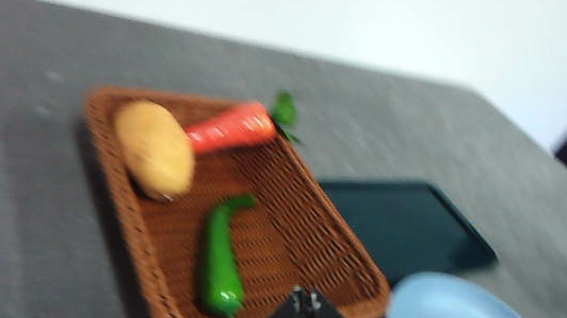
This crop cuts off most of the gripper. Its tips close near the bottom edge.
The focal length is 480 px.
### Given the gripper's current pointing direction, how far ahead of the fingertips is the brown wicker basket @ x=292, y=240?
Approx. 30.8 centimetres.

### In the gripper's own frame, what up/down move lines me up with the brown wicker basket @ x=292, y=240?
The TCP, moving up or down in the end effector's frame to center on the brown wicker basket @ x=292, y=240, needs to go 11.9 centimetres down.

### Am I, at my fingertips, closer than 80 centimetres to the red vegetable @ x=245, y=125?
yep

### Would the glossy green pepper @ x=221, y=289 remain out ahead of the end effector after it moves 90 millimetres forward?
yep

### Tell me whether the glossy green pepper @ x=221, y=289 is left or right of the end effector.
Left, as far as I can tell.

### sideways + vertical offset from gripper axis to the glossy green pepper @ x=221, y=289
The in-plane displacement from the gripper axis to the glossy green pepper @ x=221, y=289 amounts to 6.3 centimetres left and 10.9 centimetres down.

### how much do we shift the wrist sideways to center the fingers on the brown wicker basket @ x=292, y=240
Roughly 1.3 centimetres left for the brown wicker basket @ x=292, y=240.

